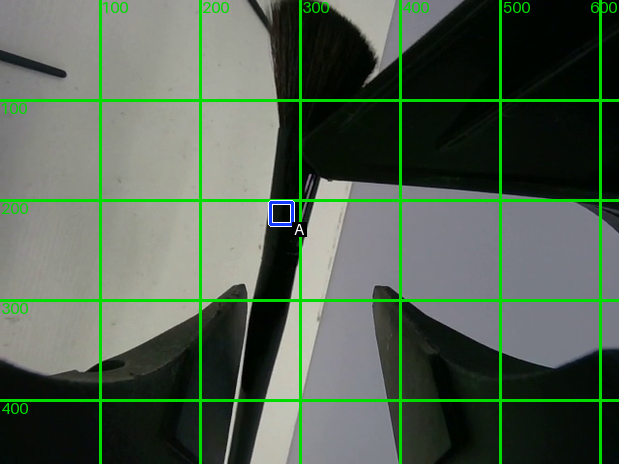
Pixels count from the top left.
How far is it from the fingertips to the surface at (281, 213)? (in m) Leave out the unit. 0.050
